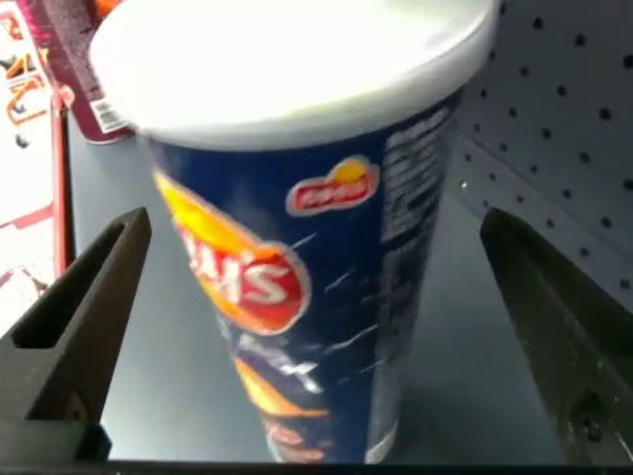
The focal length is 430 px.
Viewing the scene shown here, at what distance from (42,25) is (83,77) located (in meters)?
0.049

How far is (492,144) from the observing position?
0.984ft

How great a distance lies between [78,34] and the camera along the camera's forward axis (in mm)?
359

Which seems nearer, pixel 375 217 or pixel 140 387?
pixel 375 217

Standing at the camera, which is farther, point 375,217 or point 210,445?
point 210,445

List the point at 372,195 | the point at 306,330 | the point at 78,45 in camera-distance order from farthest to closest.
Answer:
1. the point at 78,45
2. the point at 306,330
3. the point at 372,195

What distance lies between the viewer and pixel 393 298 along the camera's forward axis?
0.111 metres

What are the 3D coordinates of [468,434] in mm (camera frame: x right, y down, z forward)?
(77, 100, 229)

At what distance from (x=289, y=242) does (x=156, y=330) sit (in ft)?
0.713

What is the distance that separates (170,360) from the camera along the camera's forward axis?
258 mm

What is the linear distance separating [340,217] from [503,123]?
0.244 meters

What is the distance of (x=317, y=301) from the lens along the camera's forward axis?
100 millimetres

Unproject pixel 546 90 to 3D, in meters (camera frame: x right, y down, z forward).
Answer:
(0.125, -0.080, 0.250)

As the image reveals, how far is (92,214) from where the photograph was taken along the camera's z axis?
34.8cm

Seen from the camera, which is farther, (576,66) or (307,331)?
(576,66)

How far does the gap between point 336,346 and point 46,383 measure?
0.218 ft

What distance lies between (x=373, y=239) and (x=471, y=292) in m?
0.218

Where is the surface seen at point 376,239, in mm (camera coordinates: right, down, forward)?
(12, 0, 91)

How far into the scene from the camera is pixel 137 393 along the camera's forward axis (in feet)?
0.799

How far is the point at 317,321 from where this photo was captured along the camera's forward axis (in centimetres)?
10.5

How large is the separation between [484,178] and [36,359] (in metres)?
0.300

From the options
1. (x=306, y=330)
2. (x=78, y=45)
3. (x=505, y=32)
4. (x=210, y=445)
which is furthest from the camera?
(x=78, y=45)

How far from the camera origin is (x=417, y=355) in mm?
259
